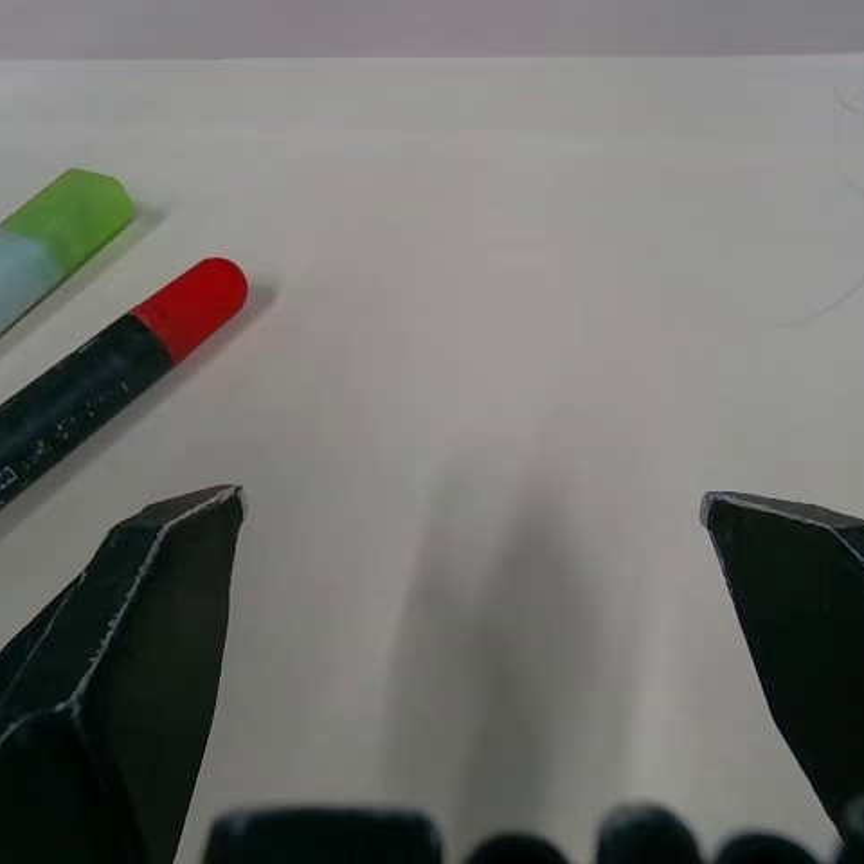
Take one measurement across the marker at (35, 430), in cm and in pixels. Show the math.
Real size ≈ 2.0 cm
Endpoints: (9, 398), (60, 461)
Size in the image = √((60 - 9)² + (461 - 398)²) = 81 px
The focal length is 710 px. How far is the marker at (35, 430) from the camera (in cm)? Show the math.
Distance = focal length × real size / size in the image = 710 × 2.0 / 81 = 17.5 cm
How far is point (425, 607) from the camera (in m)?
0.14
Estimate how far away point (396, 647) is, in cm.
13.8
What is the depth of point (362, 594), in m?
0.14
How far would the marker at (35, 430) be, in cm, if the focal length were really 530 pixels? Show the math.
Distance = focal length × real size / size in the image = 530 × 2.0 / 81 = 13.1 cm
